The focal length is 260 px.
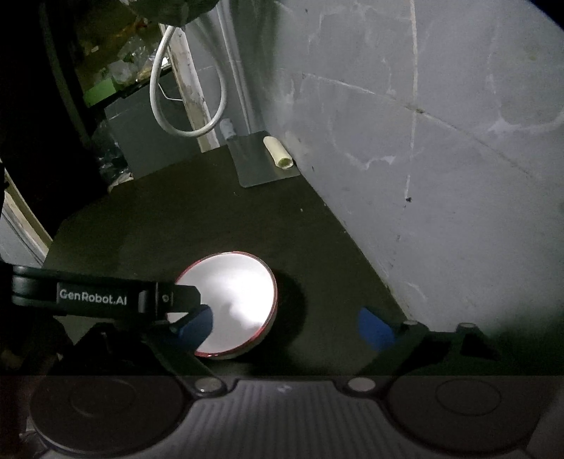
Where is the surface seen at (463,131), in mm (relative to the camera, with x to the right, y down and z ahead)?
(75, -47, 83)

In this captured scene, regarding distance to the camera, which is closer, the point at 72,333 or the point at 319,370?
the point at 319,370

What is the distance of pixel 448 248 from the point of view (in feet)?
0.397

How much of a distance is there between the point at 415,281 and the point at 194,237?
23.5 cm

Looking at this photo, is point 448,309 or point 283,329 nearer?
point 448,309

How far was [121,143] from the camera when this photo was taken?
0.884 m

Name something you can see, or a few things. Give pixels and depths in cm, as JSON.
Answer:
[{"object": "bowl", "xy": [229, 303], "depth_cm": 19.6}, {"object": "wall", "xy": [423, 176], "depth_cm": 12.3}]

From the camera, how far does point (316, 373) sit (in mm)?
167

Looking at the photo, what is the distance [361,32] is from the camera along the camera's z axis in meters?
0.109

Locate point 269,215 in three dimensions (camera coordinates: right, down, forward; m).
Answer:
(-0.018, -0.031, 0.293)

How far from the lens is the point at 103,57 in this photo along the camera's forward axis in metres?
1.148

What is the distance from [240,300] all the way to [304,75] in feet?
0.685

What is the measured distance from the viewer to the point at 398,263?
0.182 m

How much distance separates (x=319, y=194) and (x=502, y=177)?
9.28 inches

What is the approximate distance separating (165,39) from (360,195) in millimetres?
526

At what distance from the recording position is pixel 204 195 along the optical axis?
34.8cm

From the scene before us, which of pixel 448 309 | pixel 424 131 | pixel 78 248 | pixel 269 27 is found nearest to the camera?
pixel 424 131

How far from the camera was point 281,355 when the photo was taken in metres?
0.180
